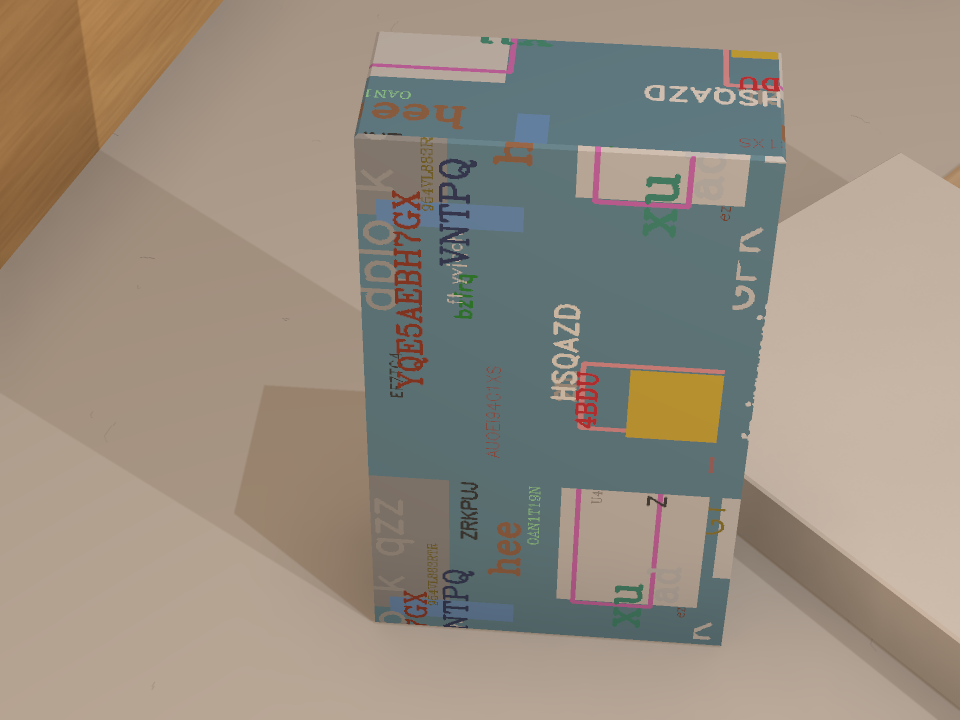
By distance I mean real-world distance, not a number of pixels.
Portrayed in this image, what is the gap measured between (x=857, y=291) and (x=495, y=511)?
0.523 ft

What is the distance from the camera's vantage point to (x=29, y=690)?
531 millimetres

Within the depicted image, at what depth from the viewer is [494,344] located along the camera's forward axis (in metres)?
0.48

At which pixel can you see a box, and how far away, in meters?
(562, 327), 0.471 meters

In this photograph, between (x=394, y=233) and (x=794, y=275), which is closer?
(x=394, y=233)

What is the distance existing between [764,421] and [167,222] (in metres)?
0.22

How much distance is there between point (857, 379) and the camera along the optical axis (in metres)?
0.59

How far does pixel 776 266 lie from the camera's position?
0.62 metres

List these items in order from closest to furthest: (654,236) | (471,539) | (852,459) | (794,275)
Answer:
(654,236)
(471,539)
(852,459)
(794,275)

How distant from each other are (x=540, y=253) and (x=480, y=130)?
0.03 meters

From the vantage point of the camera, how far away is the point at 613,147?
17.17 inches

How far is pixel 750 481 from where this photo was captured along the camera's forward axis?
0.56m

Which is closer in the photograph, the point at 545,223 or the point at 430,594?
the point at 545,223

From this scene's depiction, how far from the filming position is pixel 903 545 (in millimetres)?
539

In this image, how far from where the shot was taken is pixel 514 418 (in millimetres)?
492

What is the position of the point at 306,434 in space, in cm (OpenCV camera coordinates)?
(-5.1, 2.2, 60.1)

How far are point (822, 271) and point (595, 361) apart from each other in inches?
6.51

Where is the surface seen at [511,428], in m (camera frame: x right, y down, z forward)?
(0.008, 0.017, 0.494)
